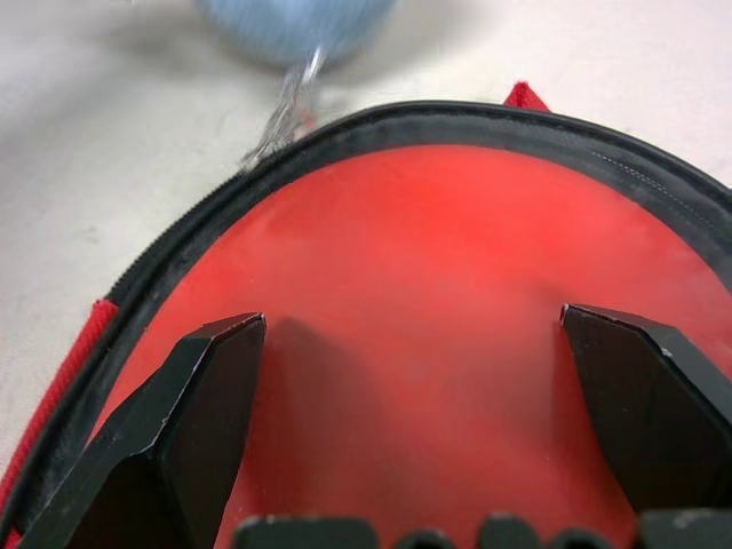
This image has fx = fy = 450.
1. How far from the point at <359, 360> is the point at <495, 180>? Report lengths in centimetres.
6.5 centimetres
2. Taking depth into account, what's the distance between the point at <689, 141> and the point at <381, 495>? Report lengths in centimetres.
15.4 centimetres
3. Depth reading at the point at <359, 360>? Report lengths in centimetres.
10.2 centimetres
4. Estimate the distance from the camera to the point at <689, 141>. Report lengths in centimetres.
15.2 centimetres
